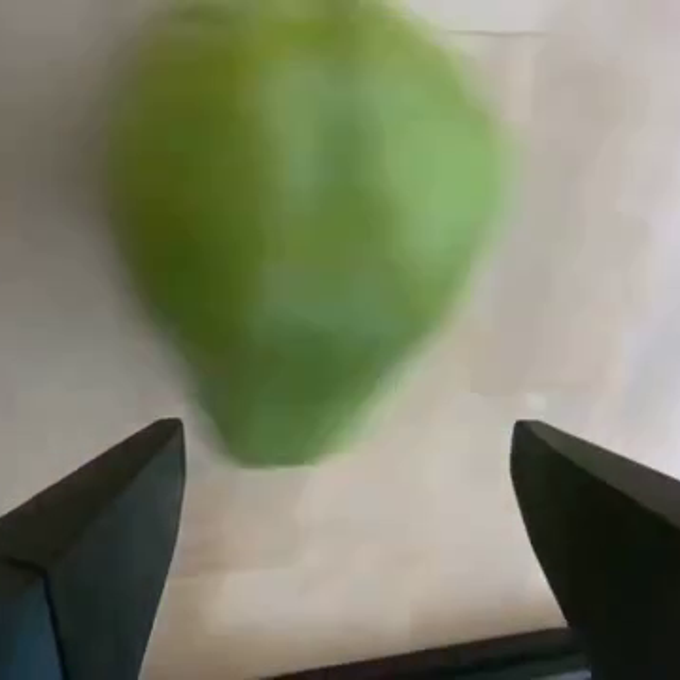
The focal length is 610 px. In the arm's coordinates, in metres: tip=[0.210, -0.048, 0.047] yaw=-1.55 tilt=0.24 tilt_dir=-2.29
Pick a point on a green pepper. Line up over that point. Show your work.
Green pepper: pixel (299, 218)
Spot straight below the gripper: (293, 303)
Gap right in the picture: about 0.001 m
Gap up in the picture: about 0.023 m
Picture right, in the arm's axes = (cos(yaw), sin(yaw)) = (cos(-1.55), sin(-1.55)) = (0.021, -1.000)
Picture up, in the arm's axes = (-sin(yaw), cos(yaw)) = (1.000, 0.021)
Move = gap right * picture right + gap up * picture up = 0.001 * (0.021, -1.000) + 0.023 * (1.000, 0.021) = (0.023, -0.001) m
Target = tip + move = (0.210, -0.048) + (0.023, -0.001) = (0.233, -0.049) m
Length of the move = sqrt(0.023^2 + (-0.001)^2) = 0.023 m
Lined up before moving (within 0.02 m)? 0.023 >= 0.02, so no
